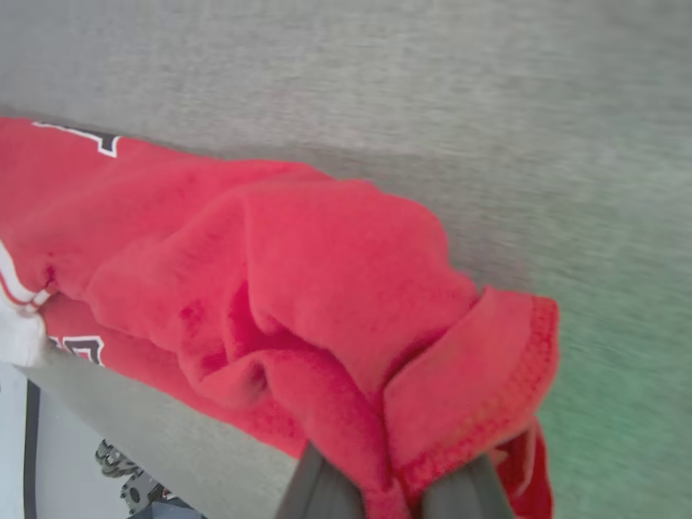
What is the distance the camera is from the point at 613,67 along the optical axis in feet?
0.289

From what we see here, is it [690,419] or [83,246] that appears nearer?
[690,419]

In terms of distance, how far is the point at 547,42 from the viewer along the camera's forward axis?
3.75 inches

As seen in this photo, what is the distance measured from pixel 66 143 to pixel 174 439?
0.160 m

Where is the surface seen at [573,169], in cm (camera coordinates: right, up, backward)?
(6.4, 2.5, -9.3)

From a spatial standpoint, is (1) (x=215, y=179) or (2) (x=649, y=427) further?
(1) (x=215, y=179)

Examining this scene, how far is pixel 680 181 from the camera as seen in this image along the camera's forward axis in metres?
0.082

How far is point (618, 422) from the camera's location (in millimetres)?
91

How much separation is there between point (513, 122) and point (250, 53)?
105mm

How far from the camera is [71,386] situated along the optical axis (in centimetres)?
24.4

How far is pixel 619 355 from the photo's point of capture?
90 mm

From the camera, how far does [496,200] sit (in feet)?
0.337

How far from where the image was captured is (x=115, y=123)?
184 mm

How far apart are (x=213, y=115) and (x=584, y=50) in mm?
136

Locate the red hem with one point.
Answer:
[474,403]

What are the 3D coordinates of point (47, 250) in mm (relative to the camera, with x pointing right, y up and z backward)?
(-139, 4, -178)

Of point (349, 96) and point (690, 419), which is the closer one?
point (690, 419)

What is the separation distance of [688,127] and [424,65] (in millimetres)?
76
